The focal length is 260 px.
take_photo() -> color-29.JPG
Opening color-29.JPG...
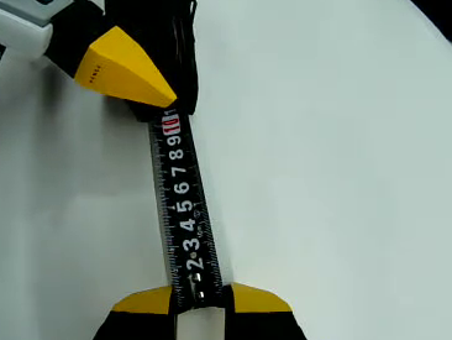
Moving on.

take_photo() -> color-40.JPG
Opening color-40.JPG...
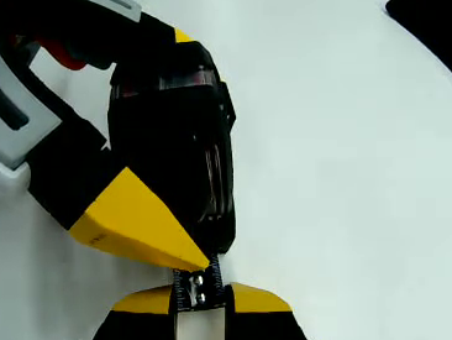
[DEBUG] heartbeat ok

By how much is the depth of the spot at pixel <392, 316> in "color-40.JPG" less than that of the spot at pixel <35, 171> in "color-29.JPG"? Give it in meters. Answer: 0.034 m
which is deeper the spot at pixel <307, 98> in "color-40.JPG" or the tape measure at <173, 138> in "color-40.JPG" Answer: the spot at pixel <307, 98> in "color-40.JPG"
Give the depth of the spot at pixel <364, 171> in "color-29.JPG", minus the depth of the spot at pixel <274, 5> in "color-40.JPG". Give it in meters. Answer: -0.130 m
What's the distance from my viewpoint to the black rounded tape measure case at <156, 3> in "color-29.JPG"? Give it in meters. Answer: approx. 0.112 m
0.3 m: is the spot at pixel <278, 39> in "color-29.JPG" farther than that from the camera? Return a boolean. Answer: false
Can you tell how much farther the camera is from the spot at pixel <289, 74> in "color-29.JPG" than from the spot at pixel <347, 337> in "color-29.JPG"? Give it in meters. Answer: approx. 0.059 m
